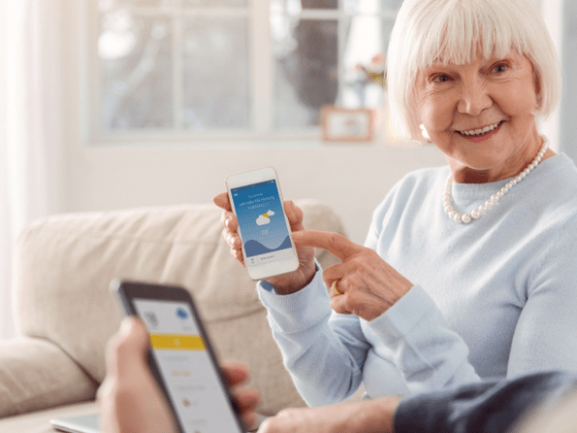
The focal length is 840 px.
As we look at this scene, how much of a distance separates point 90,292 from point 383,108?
1753mm

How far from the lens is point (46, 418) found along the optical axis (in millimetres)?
1948

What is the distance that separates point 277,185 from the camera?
1278 millimetres

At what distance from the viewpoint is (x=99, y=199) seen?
334cm

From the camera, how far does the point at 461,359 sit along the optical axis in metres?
1.13

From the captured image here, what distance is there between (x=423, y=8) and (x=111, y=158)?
2.20 meters

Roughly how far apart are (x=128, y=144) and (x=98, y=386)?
1.56 meters

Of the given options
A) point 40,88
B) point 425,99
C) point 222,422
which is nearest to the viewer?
point 222,422

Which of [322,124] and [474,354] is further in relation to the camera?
[322,124]

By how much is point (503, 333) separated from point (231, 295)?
3.11ft

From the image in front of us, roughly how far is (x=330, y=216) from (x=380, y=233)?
2.02 feet

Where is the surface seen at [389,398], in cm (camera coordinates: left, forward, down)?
(-9, 78, 17)

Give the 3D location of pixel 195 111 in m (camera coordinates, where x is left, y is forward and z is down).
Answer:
(0.40, 3.64, -0.45)

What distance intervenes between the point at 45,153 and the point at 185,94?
0.71 metres

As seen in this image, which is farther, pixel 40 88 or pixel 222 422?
pixel 40 88

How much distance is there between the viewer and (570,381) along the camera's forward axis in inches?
27.5

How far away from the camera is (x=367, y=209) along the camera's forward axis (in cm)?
337

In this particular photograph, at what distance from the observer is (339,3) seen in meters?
3.65

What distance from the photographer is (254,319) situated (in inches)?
80.4

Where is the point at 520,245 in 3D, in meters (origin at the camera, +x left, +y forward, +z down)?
(-0.34, 1.23, 0.04)

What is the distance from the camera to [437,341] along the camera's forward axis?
1.13m

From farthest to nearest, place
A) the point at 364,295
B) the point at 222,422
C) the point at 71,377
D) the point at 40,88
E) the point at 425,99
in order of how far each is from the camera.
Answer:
1. the point at 40,88
2. the point at 71,377
3. the point at 425,99
4. the point at 364,295
5. the point at 222,422

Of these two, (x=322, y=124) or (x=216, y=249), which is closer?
(x=216, y=249)
